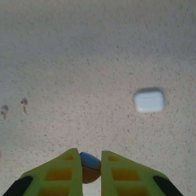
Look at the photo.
Prompt: What's the distance to the shut white case at [149, 101] from the camera position in centimeters?
Response: About 33.2 centimeters

Prompt: What's the distance to point [170, 139] from the camera position in centimeters?
Response: About 33.1 centimeters

Prompt: What's the distance to point [176, 39] from the camera position in centimeters?
Response: About 37.4 centimeters

Prompt: What's the distance to the small rounded earbud at [24, 103] from the camera position in centimeters?
Response: About 38.5 centimeters

Prompt: What's the distance to point [178, 62] from the camera position in centimeters?
Response: About 36.2 centimeters

Prompt: What's the distance to point [93, 77] from the camera position in centimeters?
Response: About 38.2 centimeters

Prompt: how far apart the small rounded earbud at [24, 103] and the shut white case at [149, 101]
[centimeters]
Response: About 29.1 centimeters

